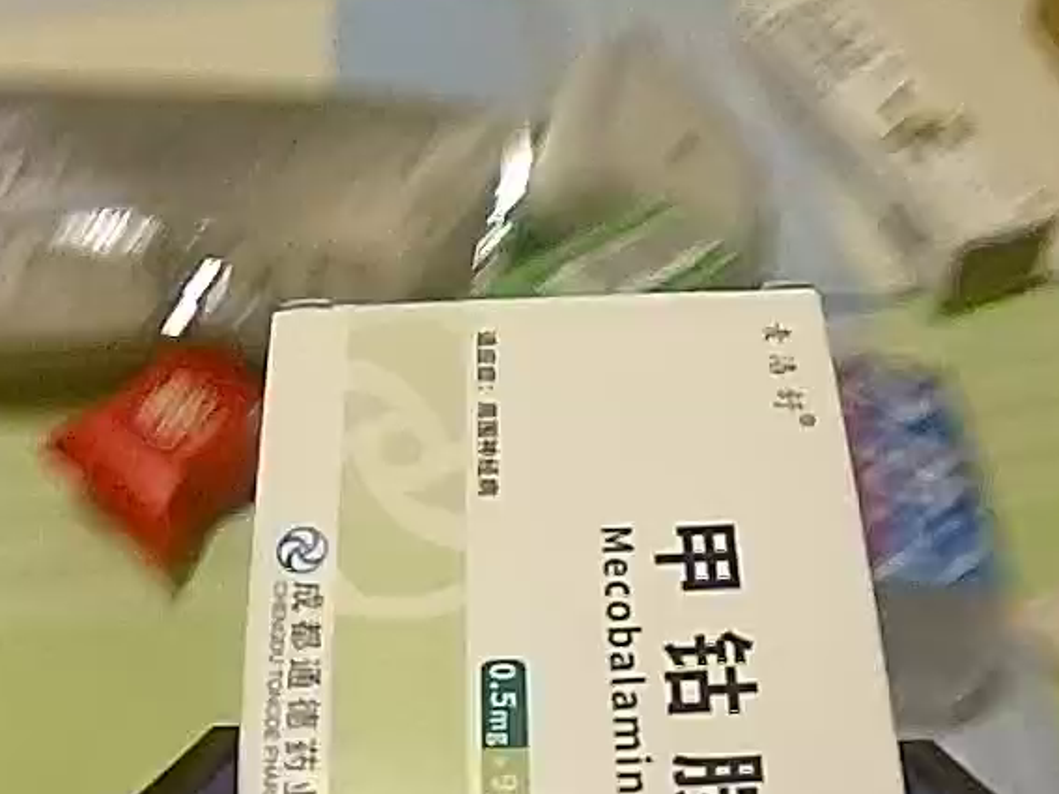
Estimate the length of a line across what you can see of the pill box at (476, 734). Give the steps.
Actual span ~ 6.5 cm
Opposite edges: (240, 734), (897, 734)
Span in pixels = 897 - 240 = 657 px
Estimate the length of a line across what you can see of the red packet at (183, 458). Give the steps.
Actual span ~ 3.9 cm
Opposite edges: (123, 385), (231, 515)
Span in pixels = sqrt((231 - 123)**2 + (515 - 385)**2) = 169 px
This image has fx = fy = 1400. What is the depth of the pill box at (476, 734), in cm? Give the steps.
Distance from the camera = focal length * actual span / span in pixels = 1400 * 6.5 / 657 = 13.9 cm
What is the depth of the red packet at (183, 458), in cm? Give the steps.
Distance from the camera = focal length * actual span / span in pixels = 1400 * 3.9 / 169 = 32.3 cm
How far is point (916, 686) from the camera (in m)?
0.297
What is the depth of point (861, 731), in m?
0.134
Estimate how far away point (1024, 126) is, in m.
0.437
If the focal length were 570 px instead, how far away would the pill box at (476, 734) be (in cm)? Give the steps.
Distance from the camera = focal length * actual span / span in pixels = 570 * 6.5 / 657 = 5.6 cm
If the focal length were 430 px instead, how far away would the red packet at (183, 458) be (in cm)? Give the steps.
Distance from the camera = focal length * actual span / span in pixels = 430 * 3.9 / 169 = 9.9 cm
